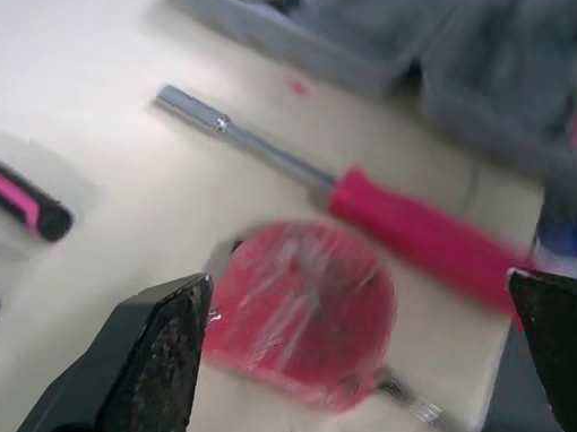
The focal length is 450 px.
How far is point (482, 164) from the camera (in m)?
0.194
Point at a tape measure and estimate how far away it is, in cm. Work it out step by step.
Position in the image: (302, 312)
Edges: (220, 277), (389, 339)
Span in pixels = sqrt((389 - 220)^2 + (339 - 277)^2) = 180 px
Actual span: about 5.6 cm
Depth = focal length * actual span / span in pixels = 450 * 5.6 / 180 = 14.0 cm
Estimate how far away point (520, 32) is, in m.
0.229
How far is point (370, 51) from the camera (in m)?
0.205
